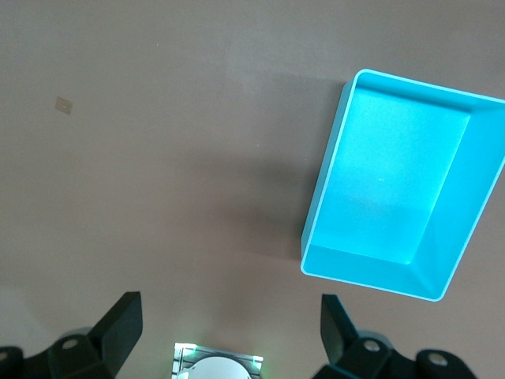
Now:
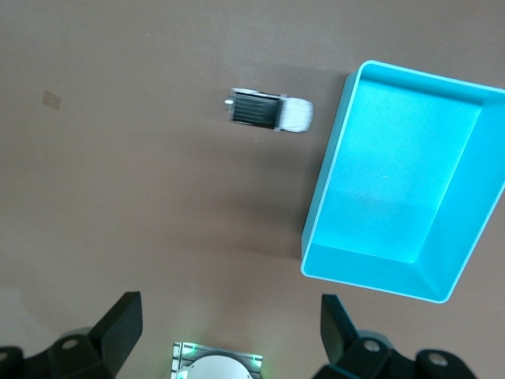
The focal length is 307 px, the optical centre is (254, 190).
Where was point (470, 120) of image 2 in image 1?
[460, 126]
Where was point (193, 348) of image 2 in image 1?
[194, 350]
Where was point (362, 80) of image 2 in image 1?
[358, 88]
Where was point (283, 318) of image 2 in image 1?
[283, 319]
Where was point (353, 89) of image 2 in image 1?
[349, 97]
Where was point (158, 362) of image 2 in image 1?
[158, 363]
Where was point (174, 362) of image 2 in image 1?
[175, 363]
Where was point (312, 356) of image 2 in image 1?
[312, 357]
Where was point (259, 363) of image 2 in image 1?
[260, 365]
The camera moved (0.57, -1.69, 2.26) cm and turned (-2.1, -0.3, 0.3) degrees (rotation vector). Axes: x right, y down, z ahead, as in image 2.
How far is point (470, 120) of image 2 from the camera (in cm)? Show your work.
In image 1: (460, 126)
Lens distortion: small
Without the rotation = (460, 126) rotated by (2.1, 0.3, -0.3) degrees = (464, 113)
Disparity in y = 113 − 120 = -7 px, too small to triangulate
Depth by eye ≈ 48.5 cm
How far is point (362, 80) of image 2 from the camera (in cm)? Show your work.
In image 1: (358, 88)
Lens distortion: small
Without the rotation = (358, 88) rotated by (2.1, 0.3, -0.3) degrees = (361, 75)
Disparity in y = 75 − 80 = -5 px, too small to triangulate
Depth by eye ≈ 47.4 cm
